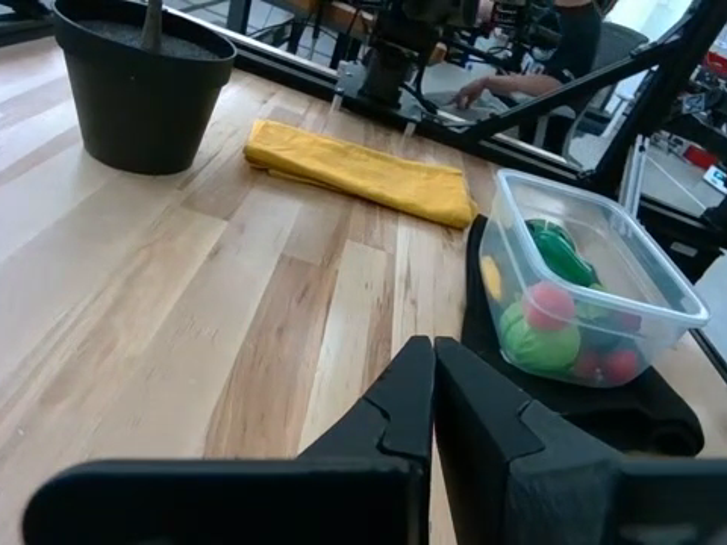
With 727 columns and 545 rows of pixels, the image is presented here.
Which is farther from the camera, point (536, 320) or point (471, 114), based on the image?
point (471, 114)

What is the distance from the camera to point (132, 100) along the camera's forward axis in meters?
0.347

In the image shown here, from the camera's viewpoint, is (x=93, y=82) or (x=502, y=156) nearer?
(x=93, y=82)

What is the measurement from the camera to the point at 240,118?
54.3 cm

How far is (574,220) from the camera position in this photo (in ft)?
1.384

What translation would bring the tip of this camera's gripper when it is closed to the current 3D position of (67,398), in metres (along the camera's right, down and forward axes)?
(-0.150, 0.037, 0.119)

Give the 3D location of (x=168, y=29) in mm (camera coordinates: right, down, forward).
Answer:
(-160, -201, 416)

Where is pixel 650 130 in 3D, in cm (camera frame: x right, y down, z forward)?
(41.5, -20.5, 68.0)

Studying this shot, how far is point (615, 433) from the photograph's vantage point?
30.1cm

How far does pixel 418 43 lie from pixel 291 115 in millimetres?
204

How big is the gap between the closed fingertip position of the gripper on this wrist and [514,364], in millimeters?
241

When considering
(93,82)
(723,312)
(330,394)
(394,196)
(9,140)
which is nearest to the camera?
(330,394)

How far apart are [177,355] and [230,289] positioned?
64mm

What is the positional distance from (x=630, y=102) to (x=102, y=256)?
27.78 inches

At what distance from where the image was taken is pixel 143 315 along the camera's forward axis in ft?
0.914

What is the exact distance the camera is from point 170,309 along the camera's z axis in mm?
289

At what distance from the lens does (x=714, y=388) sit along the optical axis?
0.402 metres

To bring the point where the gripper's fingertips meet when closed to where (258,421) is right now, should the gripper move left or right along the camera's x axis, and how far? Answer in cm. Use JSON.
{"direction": "left", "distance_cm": 7.0}

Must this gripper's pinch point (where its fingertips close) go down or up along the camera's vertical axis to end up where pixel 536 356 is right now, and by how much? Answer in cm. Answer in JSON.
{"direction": "down", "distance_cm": 3.5}

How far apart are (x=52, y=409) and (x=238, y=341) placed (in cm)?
9.4

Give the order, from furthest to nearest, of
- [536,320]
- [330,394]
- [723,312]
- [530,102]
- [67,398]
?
[723,312] → [530,102] → [536,320] → [330,394] → [67,398]

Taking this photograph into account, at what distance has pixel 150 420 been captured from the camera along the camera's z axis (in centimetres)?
23.1

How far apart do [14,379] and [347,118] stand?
51.9 cm

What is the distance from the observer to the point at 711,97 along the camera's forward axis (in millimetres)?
730

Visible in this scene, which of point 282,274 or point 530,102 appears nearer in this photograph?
point 282,274

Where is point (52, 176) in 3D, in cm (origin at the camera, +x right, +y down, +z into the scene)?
(-21.5, -6.7, 35.2)

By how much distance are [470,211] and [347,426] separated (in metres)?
0.469
